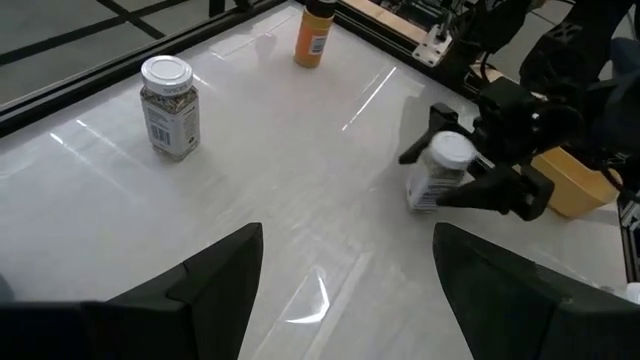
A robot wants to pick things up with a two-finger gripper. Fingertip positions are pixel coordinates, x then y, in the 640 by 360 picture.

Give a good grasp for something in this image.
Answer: [[136, 76], [204, 112]]

